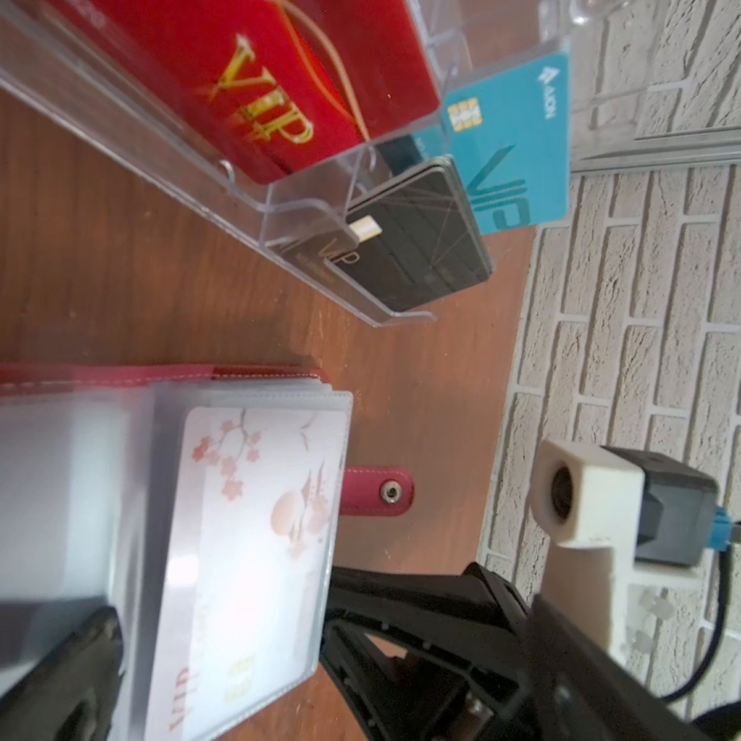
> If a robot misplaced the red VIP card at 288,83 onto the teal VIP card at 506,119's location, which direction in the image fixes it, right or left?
left
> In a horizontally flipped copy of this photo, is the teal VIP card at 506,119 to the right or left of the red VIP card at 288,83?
left
